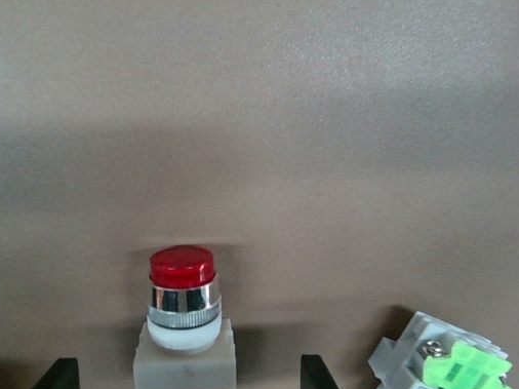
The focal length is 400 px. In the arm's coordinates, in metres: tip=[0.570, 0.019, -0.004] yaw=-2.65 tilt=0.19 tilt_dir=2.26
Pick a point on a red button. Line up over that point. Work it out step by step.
Red button: at (183, 266)
Going straight down, the gripper lands at: (191, 367)
Gap right in the picture ~ -0.001 m
Gap up in the picture ~ 0.051 m
Picture right, in the arm's axes = (cos(yaw), sin(yaw)) = (cos(-2.65), sin(-2.65)) = (-0.882, -0.472)
Picture up, in the arm's axes = (-sin(yaw), cos(yaw)) = (0.472, -0.882)
Move = gap right * picture right + gap up * picture up = -0.001 * (-0.882, -0.472) + 0.051 * (0.472, -0.882) = (0.025, -0.045) m
Target = tip + move = (0.570, 0.019) + (0.025, -0.045) = (0.595, -0.026) m
Length of the move = sqrt(0.025**2 + (-0.045)**2) = 0.051 m
Lined up already (within 0.02 m)? 0.051 >= 0.02, so no
